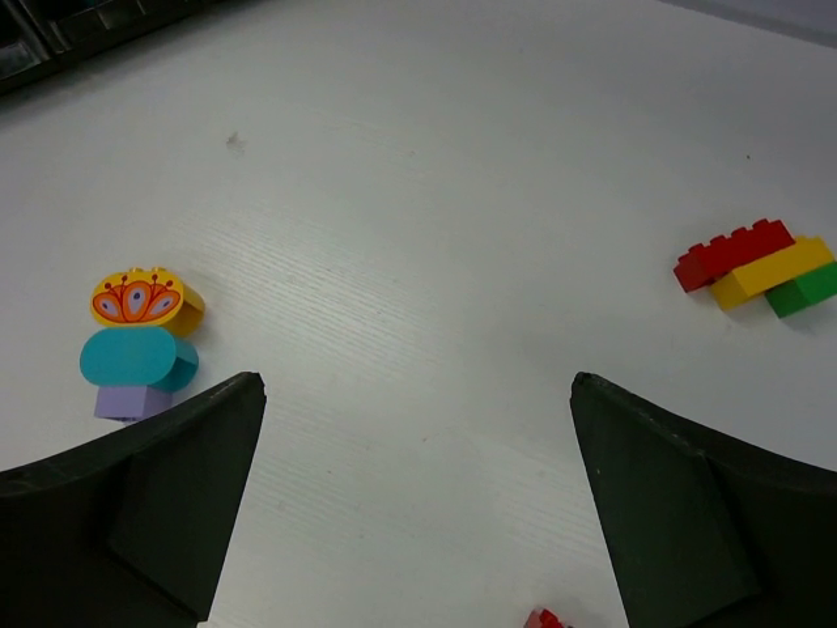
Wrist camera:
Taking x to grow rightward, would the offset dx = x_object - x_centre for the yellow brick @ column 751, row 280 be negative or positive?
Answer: positive
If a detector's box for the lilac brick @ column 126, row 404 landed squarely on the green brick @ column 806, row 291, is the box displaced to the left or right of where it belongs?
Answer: right
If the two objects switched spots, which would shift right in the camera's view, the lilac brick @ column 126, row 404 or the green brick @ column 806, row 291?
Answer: the lilac brick
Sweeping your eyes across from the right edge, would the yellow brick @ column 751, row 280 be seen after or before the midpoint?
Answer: before
